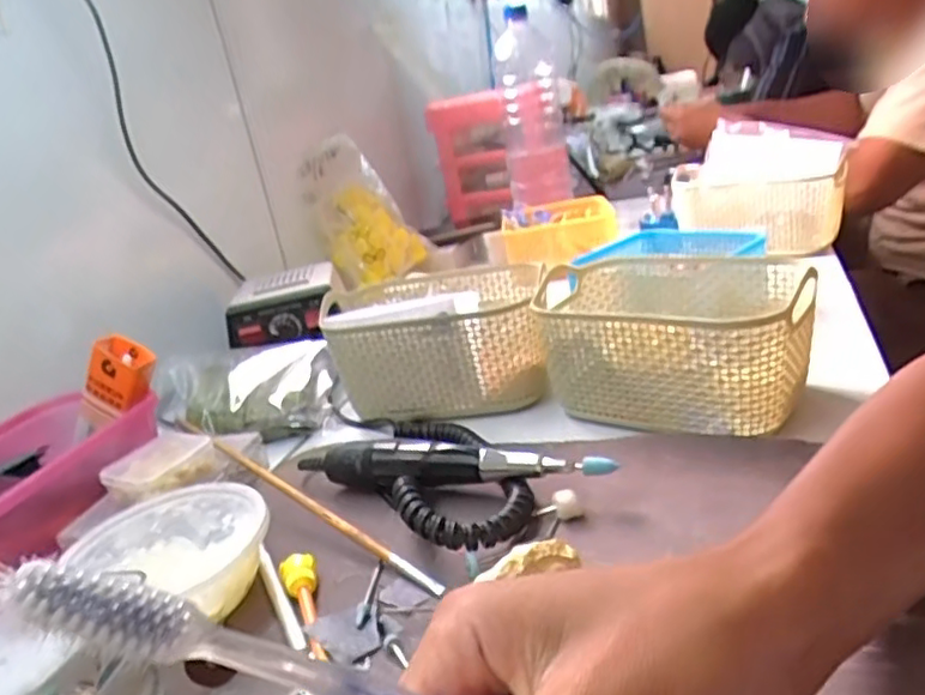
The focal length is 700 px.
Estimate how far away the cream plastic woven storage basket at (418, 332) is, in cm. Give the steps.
Edges: (331, 358), (541, 334)
Physical size ~ 16.7 cm
Size in pixels = sqrt((541 - 331)**2 + (358 - 334)**2) = 211 px
Distance = focal length * physical size / size in pixels = 700 * 16.7 / 211 = 55.4 cm
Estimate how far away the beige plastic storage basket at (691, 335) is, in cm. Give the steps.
Edges: (531, 312), (815, 318)
Physical size ~ 19.0 cm
Size in pixels = sqrt((815 - 531)**2 + (318 - 312)**2) = 284 px
Distance = focal length * physical size / size in pixels = 700 * 19.0 / 284 = 46.8 cm
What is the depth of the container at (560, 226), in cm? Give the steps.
Edges: (502, 244), (617, 220)
Physical size ~ 14.8 cm
Size in pixels = sqrt((617 - 502)**2 + (244 - 220)**2) = 117 px
Distance = focal length * physical size / size in pixels = 700 * 14.8 / 117 = 88.5 cm
